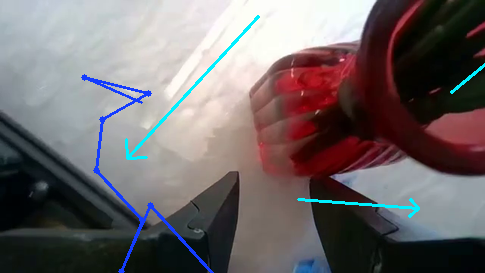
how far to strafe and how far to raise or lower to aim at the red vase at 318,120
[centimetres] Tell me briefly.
Roughly 1.7 cm to the right and 3.1 cm up.
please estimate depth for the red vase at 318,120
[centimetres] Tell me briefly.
Roughly 8.9 cm from the viewpoint.
